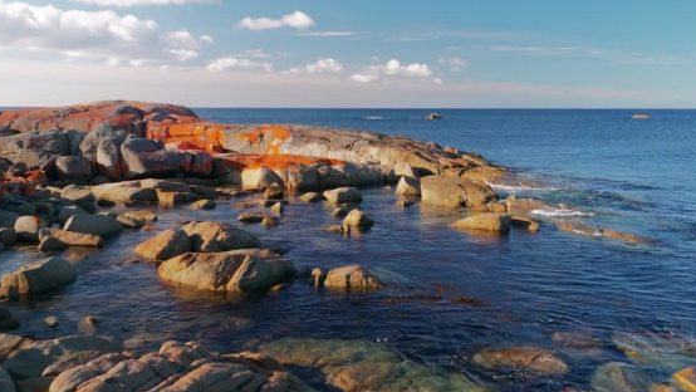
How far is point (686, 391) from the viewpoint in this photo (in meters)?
11.6

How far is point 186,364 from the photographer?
435 inches

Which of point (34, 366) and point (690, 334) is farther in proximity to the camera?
point (690, 334)

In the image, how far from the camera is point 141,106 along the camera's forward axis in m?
67.5

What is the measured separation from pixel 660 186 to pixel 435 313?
120ft

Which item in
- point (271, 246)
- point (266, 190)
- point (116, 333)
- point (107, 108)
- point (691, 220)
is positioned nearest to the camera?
point (116, 333)

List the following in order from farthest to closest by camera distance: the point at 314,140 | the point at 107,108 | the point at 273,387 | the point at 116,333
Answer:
1. the point at 107,108
2. the point at 314,140
3. the point at 116,333
4. the point at 273,387

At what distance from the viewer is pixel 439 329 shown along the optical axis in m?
15.5

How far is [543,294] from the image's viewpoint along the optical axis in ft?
60.4

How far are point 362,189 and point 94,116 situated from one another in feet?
112

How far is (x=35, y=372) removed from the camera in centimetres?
1176

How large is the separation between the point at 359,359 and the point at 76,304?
1022 centimetres

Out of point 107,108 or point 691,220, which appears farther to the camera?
point 107,108

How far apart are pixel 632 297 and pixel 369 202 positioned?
21.5 meters

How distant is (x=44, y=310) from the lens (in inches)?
680

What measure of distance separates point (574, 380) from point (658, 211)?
25.6 m

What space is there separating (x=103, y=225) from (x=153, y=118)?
38.5 metres

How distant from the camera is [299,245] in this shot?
83.1 ft

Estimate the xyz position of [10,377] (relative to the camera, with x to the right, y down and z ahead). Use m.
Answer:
(-6.70, 3.62, 10.95)

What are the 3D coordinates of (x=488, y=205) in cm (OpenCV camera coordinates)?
(899, 61, 3356)

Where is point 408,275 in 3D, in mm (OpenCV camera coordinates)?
(2403, 3130, 20676)

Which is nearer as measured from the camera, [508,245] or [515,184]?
[508,245]

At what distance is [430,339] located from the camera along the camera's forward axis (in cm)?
1478
